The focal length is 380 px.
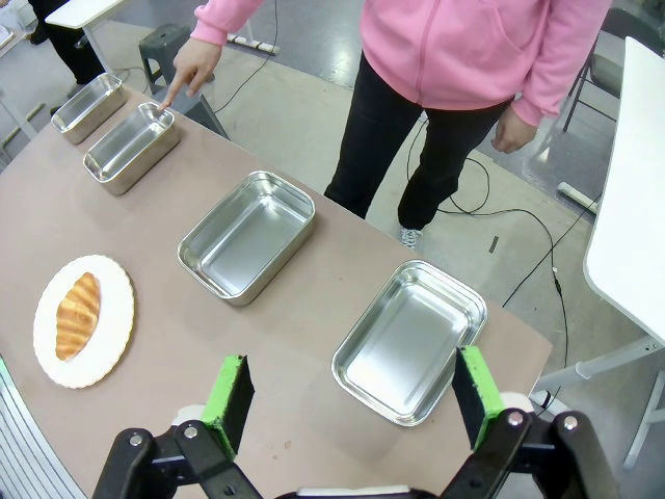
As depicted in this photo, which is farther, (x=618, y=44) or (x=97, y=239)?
(x=618, y=44)

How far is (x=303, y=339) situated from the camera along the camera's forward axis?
0.482 meters

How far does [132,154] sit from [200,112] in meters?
0.877

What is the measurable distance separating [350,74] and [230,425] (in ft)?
7.575

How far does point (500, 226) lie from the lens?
156.8cm

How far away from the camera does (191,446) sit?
86 mm

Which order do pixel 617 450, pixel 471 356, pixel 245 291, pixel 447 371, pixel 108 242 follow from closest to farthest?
pixel 471 356, pixel 447 371, pixel 245 291, pixel 108 242, pixel 617 450

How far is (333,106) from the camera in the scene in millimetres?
1977

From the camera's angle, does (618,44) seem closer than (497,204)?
No

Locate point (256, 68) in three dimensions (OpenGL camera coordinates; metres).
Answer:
(-0.505, 1.237, -2.205)

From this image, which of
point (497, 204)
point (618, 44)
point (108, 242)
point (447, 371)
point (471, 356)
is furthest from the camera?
point (618, 44)

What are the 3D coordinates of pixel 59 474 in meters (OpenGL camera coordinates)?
(-0.424, -0.337, -0.394)

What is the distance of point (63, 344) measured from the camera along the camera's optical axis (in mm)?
460

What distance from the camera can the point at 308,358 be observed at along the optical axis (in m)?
0.470

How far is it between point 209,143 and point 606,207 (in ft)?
2.452

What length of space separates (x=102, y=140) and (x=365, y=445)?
705 millimetres

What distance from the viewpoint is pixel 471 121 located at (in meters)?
0.722

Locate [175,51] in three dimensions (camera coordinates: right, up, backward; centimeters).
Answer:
(-86.0, 111.8, -169.6)

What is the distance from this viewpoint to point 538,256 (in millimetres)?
1489

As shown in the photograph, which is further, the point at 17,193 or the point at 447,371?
the point at 17,193

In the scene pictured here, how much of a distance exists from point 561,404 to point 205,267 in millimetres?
1351

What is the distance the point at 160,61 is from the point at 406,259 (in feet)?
6.301

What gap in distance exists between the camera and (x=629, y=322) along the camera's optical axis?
1.304 metres
